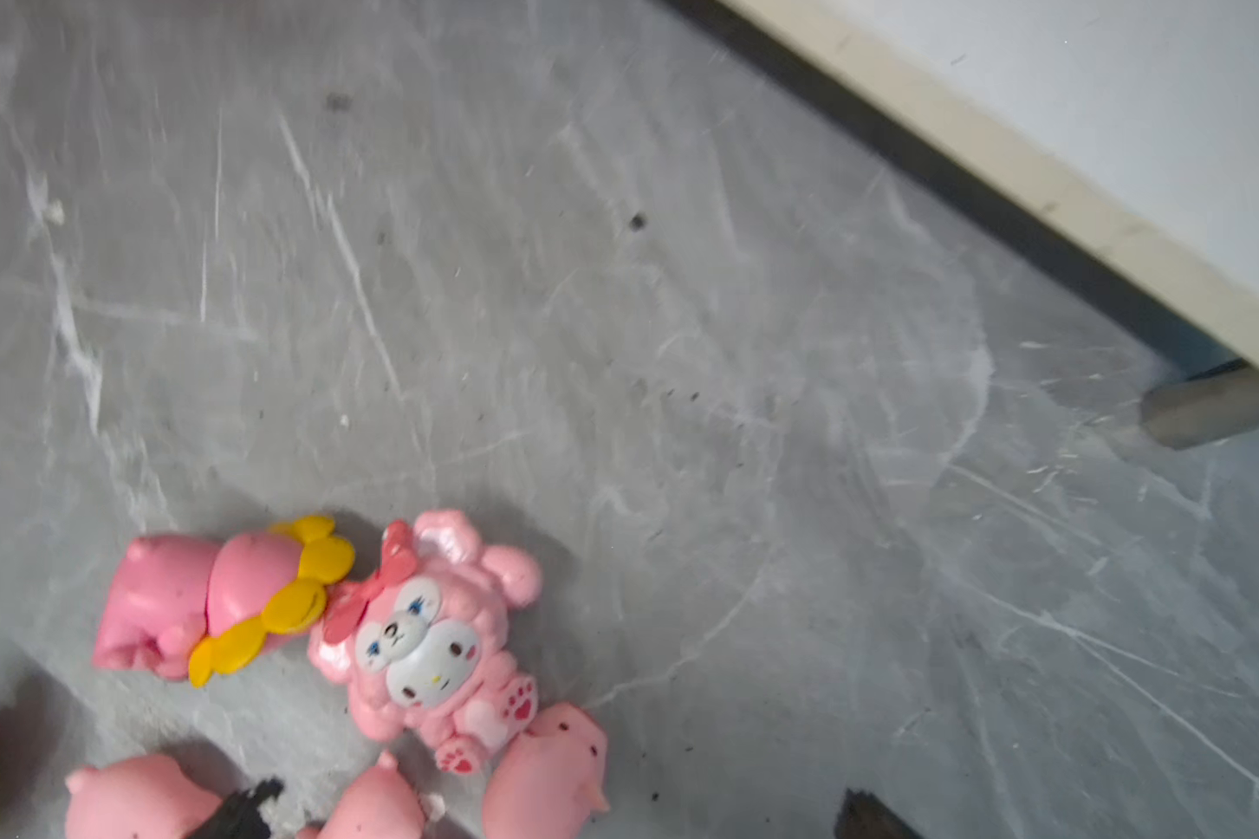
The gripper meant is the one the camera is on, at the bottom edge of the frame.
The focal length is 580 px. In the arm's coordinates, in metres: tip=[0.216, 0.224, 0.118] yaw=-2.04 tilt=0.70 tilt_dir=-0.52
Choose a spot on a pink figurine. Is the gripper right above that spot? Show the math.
Pink figurine: at (410, 634)
Where the gripper would land: (531, 740)
Error right in the image ≈ -0.034 m
Error up in the image ≈ 0.030 m
Image right, in the arm's axes = (cos(yaw), sin(yaw)) = (cos(-2.04), sin(-2.04)) = (-0.452, -0.892)
Image up, in the arm's axes = (-sin(yaw), cos(yaw)) = (0.892, -0.452)
Move = error right × image right + error up × image up = -0.034 × (-0.452, -0.892) + 0.030 × (0.892, -0.452) = (0.042, 0.017) m
New position = tip + move = (0.216, 0.224) + (0.042, 0.017) = (0.258, 0.241) m
Length of the move = √(0.042² + 0.017²) = 0.045 m
Lined up (within 0.02 m)? 0.045 ≥ 0.02, so no
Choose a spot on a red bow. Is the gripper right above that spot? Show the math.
Red bow: at (399, 562)
Where the gripper would land: (531, 740)
Error right in the image ≈ -0.039 m
Error up in the image ≈ 0.048 m
Image right, in the arm's axes = (cos(yaw), sin(yaw)) = (cos(-2.04), sin(-2.04)) = (-0.452, -0.892)
Image up, in the arm's axes = (-sin(yaw), cos(yaw)) = (0.892, -0.452)
Move = error right × image right + error up × image up = -0.039 × (-0.452, -0.892) + 0.048 × (0.892, -0.452) = (0.060, 0.013) m
New position = tip + move = (0.216, 0.224) + (0.060, 0.013) = (0.276, 0.237) m
Length of the move = √(0.060² + 0.013²) = 0.061 m
Lined up (within 0.02 m)? 0.061 ≥ 0.02, so no
